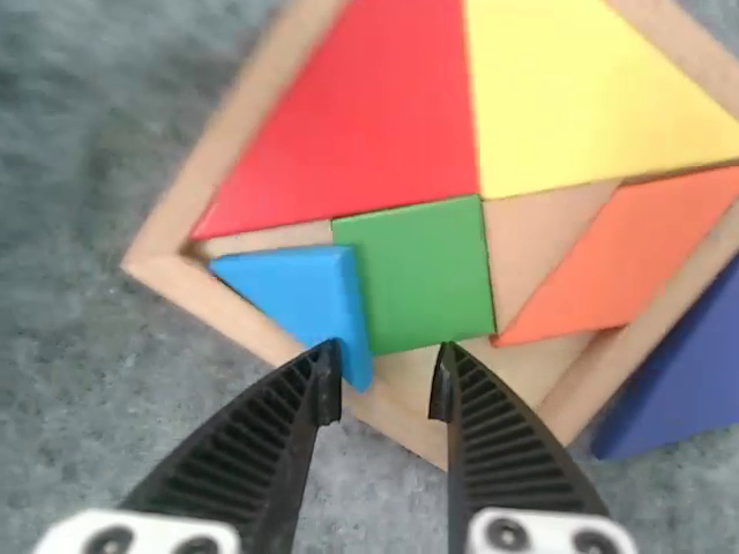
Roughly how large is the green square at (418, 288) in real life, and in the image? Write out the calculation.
True span: about 3.6 cm
Opposite edges: (404, 208), (429, 344)
Apparent span = sqrt((429 - 404)^2 + (344 - 208)^2) = 138 px
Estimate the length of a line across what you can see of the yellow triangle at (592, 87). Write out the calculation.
True span: about 5.2 cm
Opposite edges: (474, 99), (689, 79)
Apparent span = sqrt((689 - 474)^2 + (99 - 79)^2) = 216 px
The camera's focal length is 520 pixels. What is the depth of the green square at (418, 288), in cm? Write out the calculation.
Distance from the camera = focal length * true span / apparent span = 520 * 3.6 / 138 = 13.6 cm
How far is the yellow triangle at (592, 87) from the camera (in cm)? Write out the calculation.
Distance from the camera = focal length * true span / apparent span = 520 * 5.2 / 216 = 12.5 cm
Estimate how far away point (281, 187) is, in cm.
12.3
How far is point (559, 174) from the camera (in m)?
0.13
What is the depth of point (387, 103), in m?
0.12
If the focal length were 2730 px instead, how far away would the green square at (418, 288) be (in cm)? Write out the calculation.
Distance from the camera = focal length * true span / apparent span = 2730 * 3.6 / 138 = 71.2 cm
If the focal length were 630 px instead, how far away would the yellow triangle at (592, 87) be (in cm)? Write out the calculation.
Distance from the camera = focal length * true span / apparent span = 630 * 5.2 / 216 = 15.2 cm
